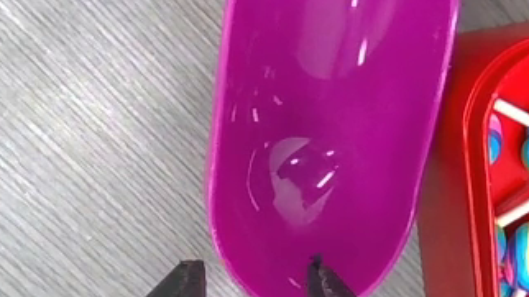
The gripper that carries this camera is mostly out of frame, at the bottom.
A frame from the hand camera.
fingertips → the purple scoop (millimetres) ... 46
